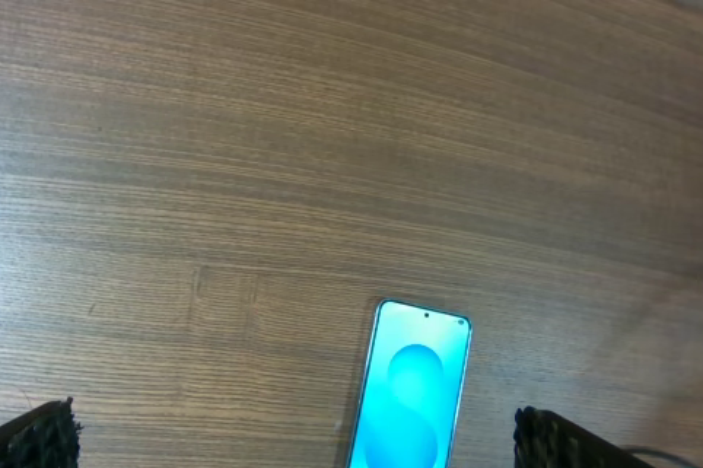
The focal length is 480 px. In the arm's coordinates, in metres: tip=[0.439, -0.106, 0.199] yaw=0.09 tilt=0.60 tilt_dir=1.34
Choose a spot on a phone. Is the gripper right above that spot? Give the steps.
Phone: at (419, 340)
Spot straight below the gripper: (232, 351)
Offset right in the picture ≈ 0.125 m
Offset up in the picture ≈ 0.007 m
Picture right, in the arm's axes = (cos(yaw), sin(yaw)) = (cos(0.09), sin(0.09)) = (0.996, 0.090)
Picture up, in the arm's axes = (-sin(yaw), cos(yaw)) = (-0.090, 0.996)
Move = offset right * picture right + offset up * picture up = 0.125 * (0.996, 0.090) + 0.007 * (-0.090, 0.996) = (0.124, 0.018) m
New position = tip + move = (0.439, -0.106) + (0.124, 0.018) = (0.563, -0.088) m
Distance to move = sqrt(0.124^2 + 0.018^2) = 0.125 m
Lined up (within 0.02 m)? 0.125 >= 0.02, so no
